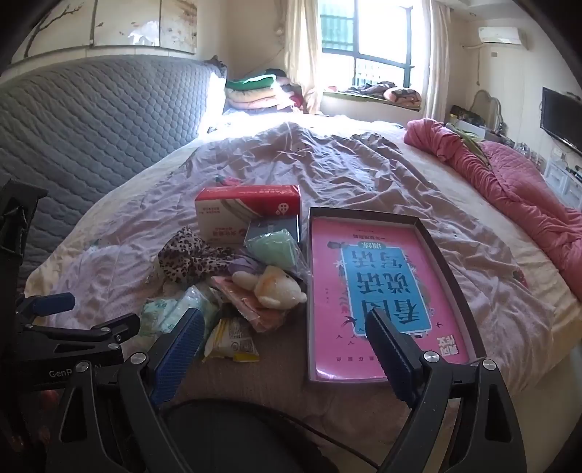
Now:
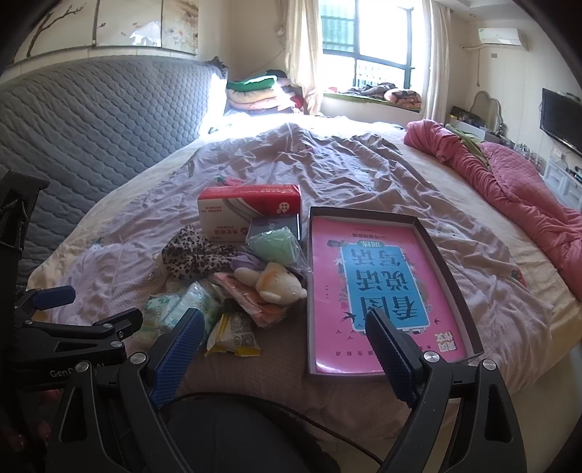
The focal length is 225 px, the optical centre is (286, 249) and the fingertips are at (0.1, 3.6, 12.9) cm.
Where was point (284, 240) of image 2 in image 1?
[283, 243]
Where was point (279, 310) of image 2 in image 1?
[278, 315]
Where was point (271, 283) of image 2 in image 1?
[269, 287]
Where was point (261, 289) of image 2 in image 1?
[259, 293]
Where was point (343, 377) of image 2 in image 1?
[344, 384]
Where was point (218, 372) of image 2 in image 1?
[215, 378]
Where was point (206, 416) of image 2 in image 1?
[204, 423]
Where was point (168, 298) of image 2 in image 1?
[165, 302]
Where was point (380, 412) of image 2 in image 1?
[381, 418]
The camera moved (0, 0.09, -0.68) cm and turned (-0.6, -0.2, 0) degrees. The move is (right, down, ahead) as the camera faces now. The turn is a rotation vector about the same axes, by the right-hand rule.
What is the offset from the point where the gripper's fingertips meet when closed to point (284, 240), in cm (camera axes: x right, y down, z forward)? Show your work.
In image 1: (283, 243)
Lens distortion: small
Corrected for the turn = (283, 243) rotated by (0.6, 0.2, 0) degrees = (284, 241)
Parallax in y = 241 − 240 = 1 px, too small to triangulate
Estimated depth ≈ 25.0 cm
Right of the camera = (x − centre x) × depth ÷ focal length = (284 − 286) × 25.0 ÷ 225 = -0.2 cm
Down from the camera = (y − centre y) × depth ÷ focal length = (240 − 249) × 25.0 ÷ 225 = -1.0 cm
From the fingertips = (right, down, depth) − fingertips = (-0.2, -1.0, 25.0) − (0.1, 3.6, 12.9) = (-0.3, -4.6, 12.1) cm
Is that point where the fingertips would close? no
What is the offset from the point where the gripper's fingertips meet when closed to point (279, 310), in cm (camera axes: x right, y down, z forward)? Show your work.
In image 1: (278, 315)
Lens distortion: small
Corrected for the turn = (278, 315) rotated by (0.6, 0.2, 0) degrees = (279, 312)
Parallax in y = 312 − 310 = 2 px, too small to triangulate
Estimated depth ≈ 22.8 cm
Right of the camera = (x − centre x) × depth ÷ focal length = (279 − 286) × 22.8 ÷ 225 = -0.7 cm
Down from the camera = (y − centre y) × depth ÷ focal length = (310 − 249) × 22.8 ÷ 225 = 6.2 cm
From the fingertips = (right, down, depth) − fingertips = (-0.7, 6.2, 22.8) − (0.1, 3.6, 12.9) = (-0.8, 2.6, 9.9) cm
Is that point where the fingertips would close? no
